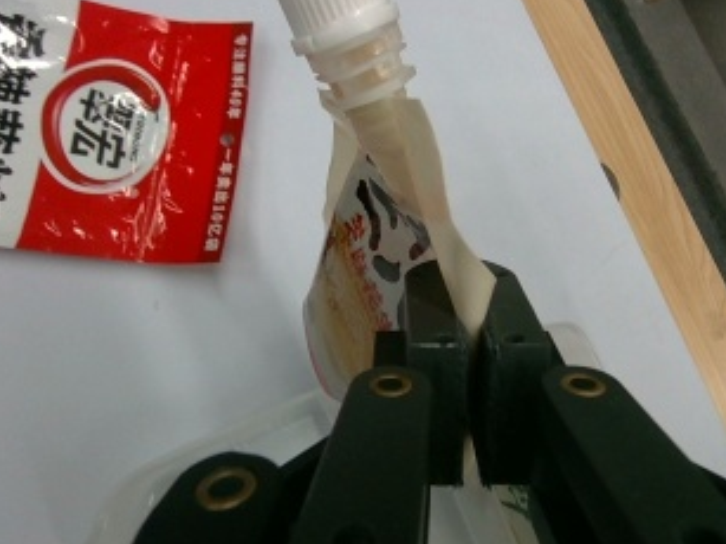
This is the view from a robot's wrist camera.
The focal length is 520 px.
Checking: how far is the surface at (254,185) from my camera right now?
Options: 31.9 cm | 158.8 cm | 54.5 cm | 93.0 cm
31.9 cm

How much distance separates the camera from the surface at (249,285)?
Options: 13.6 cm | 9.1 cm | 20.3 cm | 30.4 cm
30.4 cm

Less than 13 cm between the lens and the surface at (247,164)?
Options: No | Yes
No

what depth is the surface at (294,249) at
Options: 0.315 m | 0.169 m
0.315 m

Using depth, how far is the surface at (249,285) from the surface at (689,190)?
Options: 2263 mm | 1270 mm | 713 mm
1270 mm

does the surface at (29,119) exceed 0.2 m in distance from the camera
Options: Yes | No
Yes

